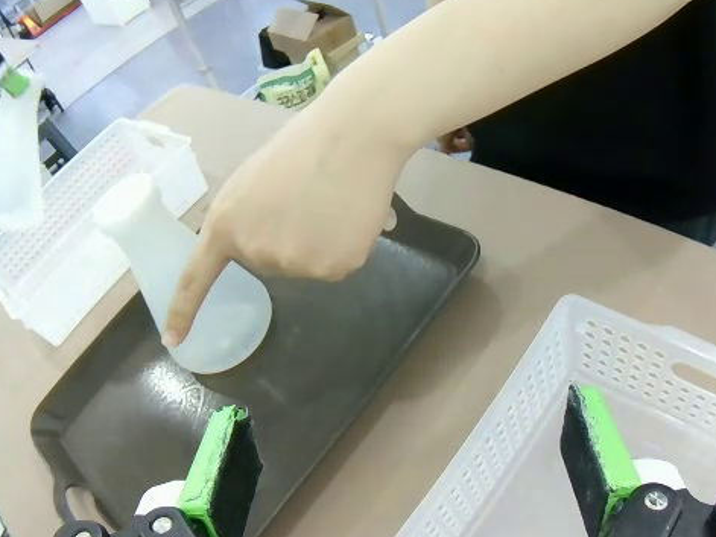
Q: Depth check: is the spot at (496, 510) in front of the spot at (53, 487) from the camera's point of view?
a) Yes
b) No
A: a)
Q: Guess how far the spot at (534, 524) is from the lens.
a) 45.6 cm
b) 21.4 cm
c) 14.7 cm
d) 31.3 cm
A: d)
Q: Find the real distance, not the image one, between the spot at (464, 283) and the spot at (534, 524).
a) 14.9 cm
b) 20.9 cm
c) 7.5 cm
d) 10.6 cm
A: b)
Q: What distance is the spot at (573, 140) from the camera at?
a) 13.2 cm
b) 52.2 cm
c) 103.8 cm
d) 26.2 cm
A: b)
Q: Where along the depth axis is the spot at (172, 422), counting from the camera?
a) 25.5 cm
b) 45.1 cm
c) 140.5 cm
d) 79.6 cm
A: b)
